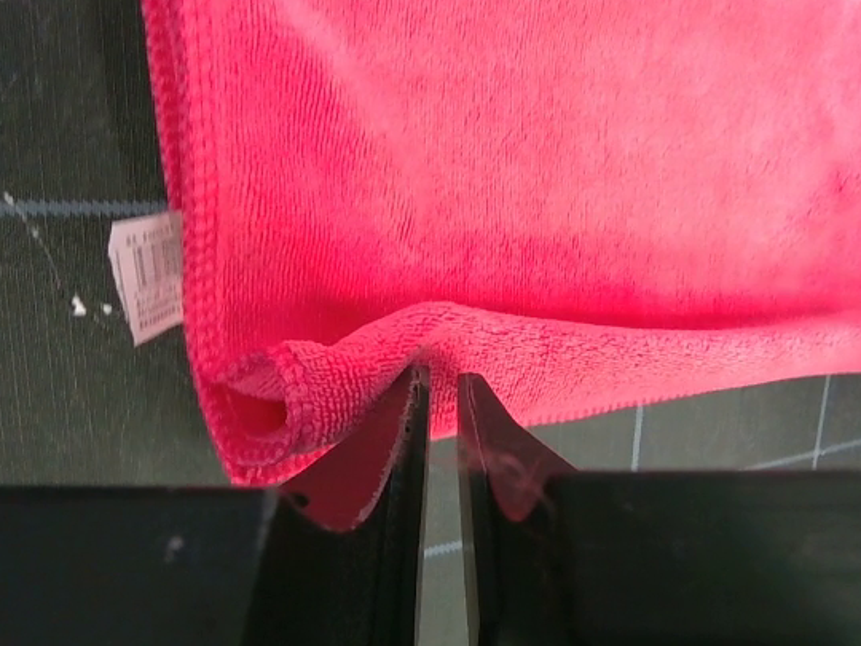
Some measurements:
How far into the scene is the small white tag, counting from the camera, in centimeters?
Estimated at 12.6 cm.
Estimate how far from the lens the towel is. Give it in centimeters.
Looks like 18.2 cm.
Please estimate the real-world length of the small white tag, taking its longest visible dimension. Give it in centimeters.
2.6 cm end to end.
